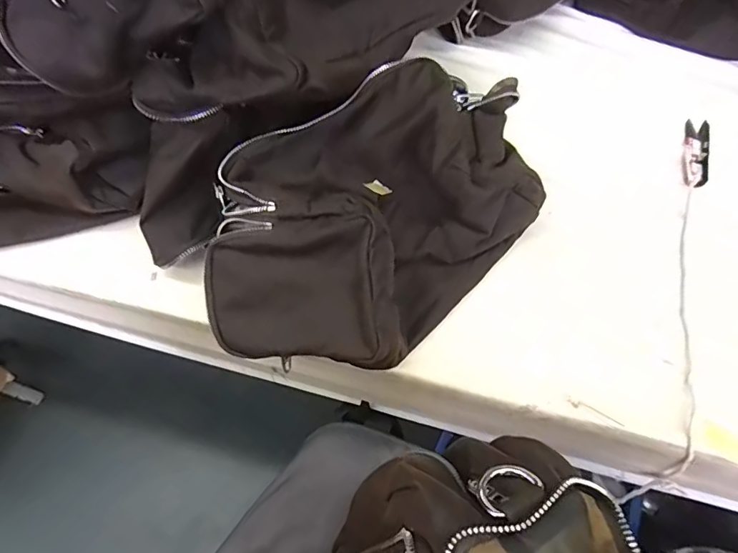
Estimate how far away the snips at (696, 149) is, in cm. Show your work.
Edges: (690, 119), (688, 186)
Real size ≈ 6.5 cm
Apparent size = √((690 − 688)² + (186 − 119)²) = 67 px
Focal length ≈ 470 px
Distance from the camera = focal length × real size ÷ apparent size = 470 × 6.5 ÷ 67 = 45.6 cm
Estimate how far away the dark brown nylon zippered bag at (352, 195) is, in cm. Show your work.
Edges: (219, 199), (544, 199)
Real size ≈ 26.0 cm
Apparent size = 544 − 219 = 325 px
Distance from the camera = focal length × real size ÷ apparent size = 470 × 26.0 ÷ 325 = 37.6 cm
